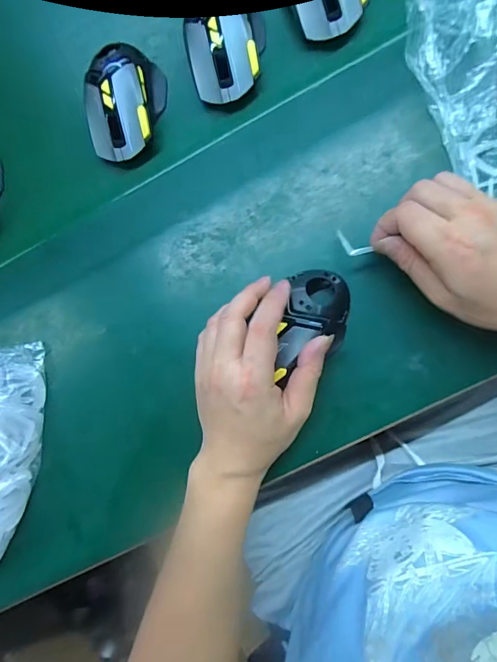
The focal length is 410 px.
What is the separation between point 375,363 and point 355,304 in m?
0.054

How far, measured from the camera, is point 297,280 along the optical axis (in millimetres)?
341

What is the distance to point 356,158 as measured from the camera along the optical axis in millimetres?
367

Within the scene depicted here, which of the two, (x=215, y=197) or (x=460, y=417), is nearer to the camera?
(x=215, y=197)

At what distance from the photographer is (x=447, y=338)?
0.356 metres

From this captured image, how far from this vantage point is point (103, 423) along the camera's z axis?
1.290 ft

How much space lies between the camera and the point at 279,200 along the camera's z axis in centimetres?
37.6

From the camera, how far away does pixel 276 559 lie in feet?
1.494

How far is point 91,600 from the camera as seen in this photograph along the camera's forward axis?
0.874 metres

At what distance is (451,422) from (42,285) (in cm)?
44.4

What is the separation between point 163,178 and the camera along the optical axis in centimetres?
39.2

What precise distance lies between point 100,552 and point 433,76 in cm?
51.3

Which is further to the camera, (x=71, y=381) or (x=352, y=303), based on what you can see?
(x=71, y=381)

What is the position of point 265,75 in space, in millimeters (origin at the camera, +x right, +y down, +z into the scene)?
(16, -245, 393)

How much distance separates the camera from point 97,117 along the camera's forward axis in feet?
1.263

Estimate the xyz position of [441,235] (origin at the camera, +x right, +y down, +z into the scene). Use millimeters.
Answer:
(133, -66, 282)

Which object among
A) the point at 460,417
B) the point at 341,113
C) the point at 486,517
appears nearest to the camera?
the point at 486,517

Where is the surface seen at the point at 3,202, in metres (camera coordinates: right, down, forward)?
(-0.250, -0.132, 0.420)

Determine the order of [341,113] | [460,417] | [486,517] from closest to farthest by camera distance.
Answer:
[486,517], [341,113], [460,417]

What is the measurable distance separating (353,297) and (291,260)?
0.064 metres

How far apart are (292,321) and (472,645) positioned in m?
0.232

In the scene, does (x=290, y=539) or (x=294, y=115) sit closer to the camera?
(x=294, y=115)

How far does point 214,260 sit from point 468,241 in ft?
0.677
